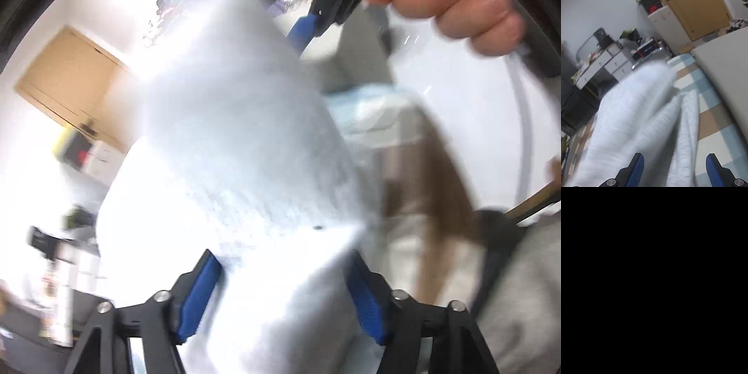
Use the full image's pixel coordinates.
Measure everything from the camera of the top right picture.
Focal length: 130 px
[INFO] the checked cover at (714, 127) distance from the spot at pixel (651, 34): 174.4 cm
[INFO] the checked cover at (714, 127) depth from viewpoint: 21.3 cm
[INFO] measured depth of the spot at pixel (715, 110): 24.1 cm
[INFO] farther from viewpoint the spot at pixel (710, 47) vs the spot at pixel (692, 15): the spot at pixel (692, 15)
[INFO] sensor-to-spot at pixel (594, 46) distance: 199.9 cm
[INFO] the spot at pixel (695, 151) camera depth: 19.1 cm
